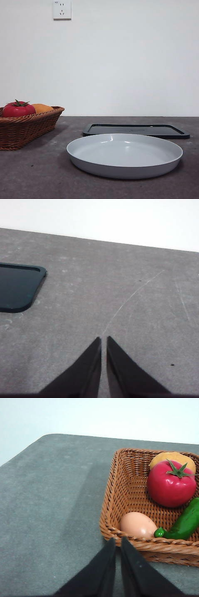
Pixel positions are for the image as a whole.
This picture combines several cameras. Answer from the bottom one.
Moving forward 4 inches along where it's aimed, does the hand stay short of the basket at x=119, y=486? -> Yep.
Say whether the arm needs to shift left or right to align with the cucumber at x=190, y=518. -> Right.
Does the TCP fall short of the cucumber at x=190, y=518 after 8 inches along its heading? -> Nope.
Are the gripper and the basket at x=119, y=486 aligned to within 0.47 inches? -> Nope.
